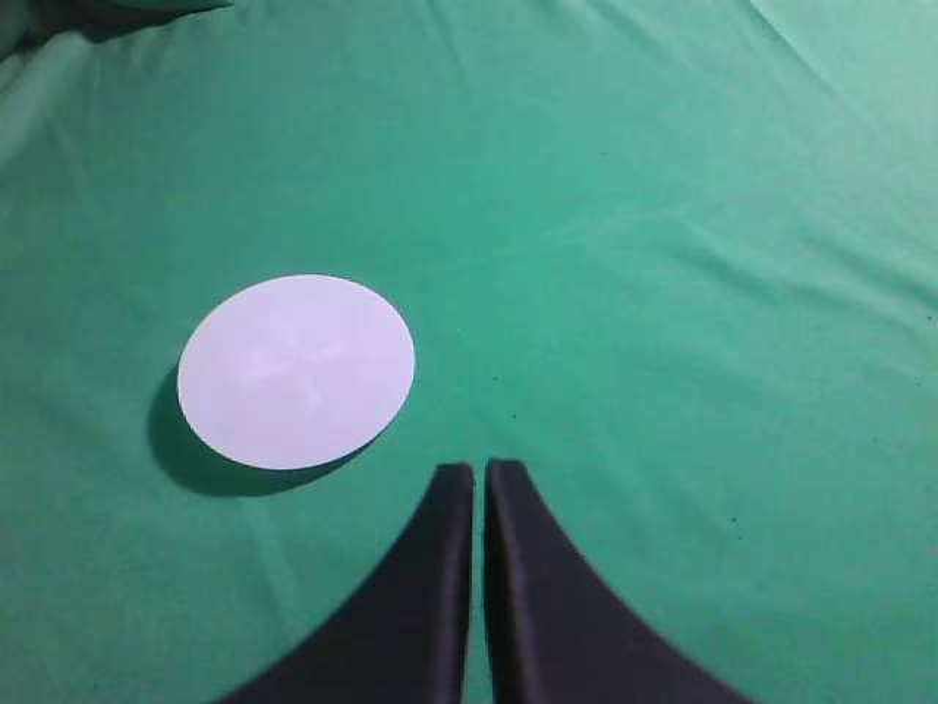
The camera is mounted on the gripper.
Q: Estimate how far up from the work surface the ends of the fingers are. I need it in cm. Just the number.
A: 18.8
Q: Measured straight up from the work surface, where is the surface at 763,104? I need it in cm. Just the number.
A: 0.0
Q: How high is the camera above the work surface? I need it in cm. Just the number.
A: 30.2
